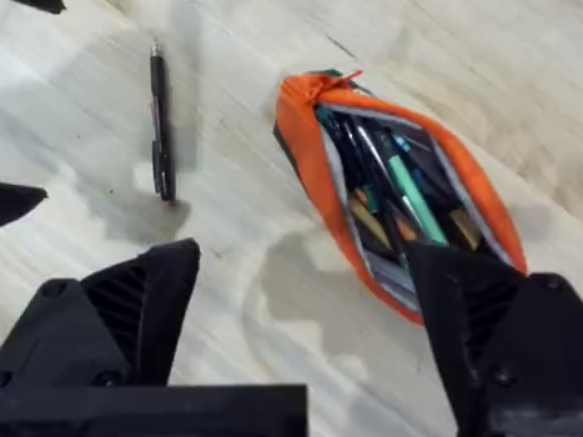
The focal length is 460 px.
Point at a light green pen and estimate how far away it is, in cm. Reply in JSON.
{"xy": [410, 194], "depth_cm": 34.7}
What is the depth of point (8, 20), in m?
0.422
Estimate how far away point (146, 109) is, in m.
0.411
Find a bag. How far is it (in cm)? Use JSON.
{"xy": [320, 112], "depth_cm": 30.8}
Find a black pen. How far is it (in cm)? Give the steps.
Location: (161, 125)
Opposite edges: (155, 40), (165, 200)
Size in the image = √((165 - 155)² + (200 - 40)²) = 160 px
True size ≈ 14.3 cm
Distance = focal length · true size / size in the image = 460 · 14.3 / 160 = 41.1 cm
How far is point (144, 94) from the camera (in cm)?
41.1
